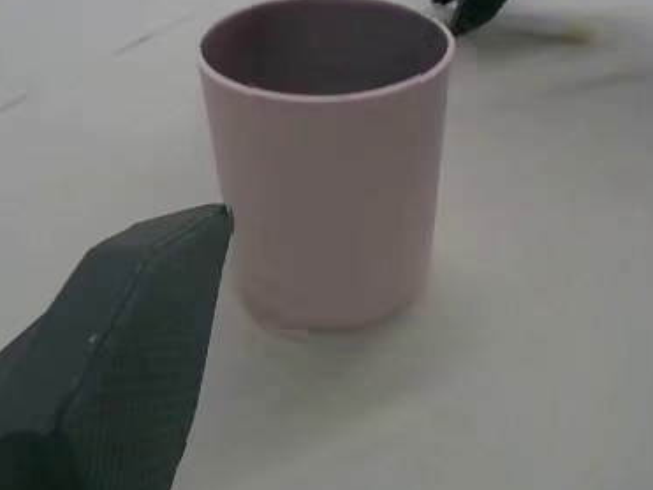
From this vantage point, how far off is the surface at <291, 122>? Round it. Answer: 19 centimeters.
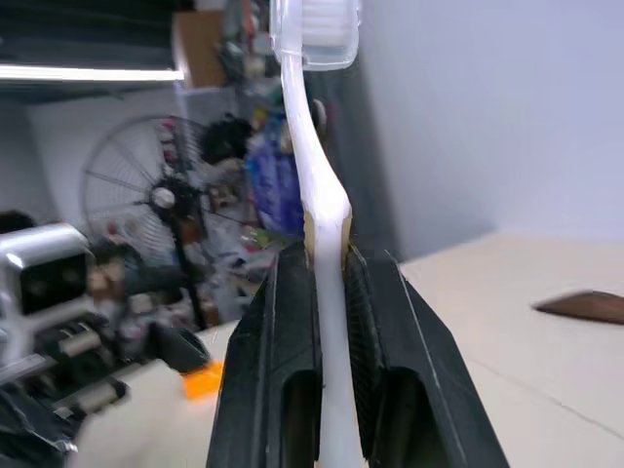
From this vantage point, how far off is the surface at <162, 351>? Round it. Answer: 25 centimeters.
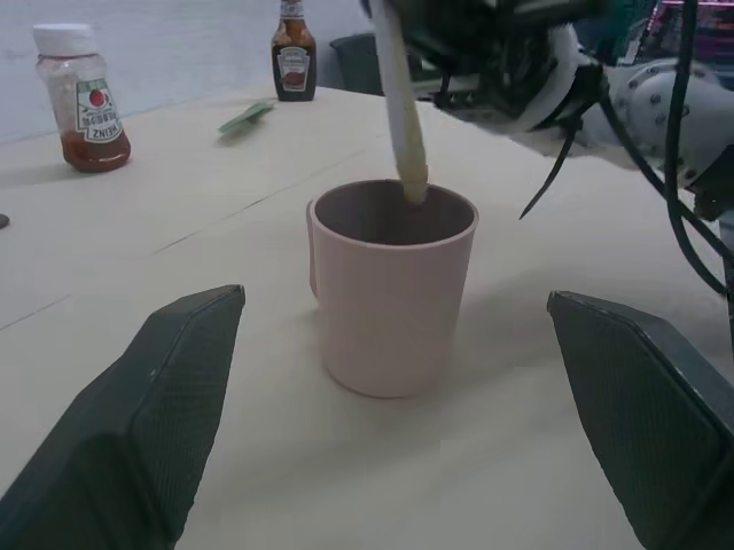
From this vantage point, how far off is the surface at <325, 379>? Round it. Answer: 25 centimeters.
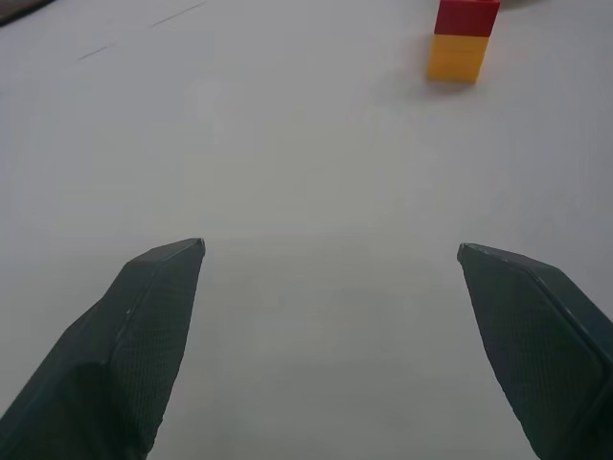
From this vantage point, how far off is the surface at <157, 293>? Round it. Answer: 7 centimeters.
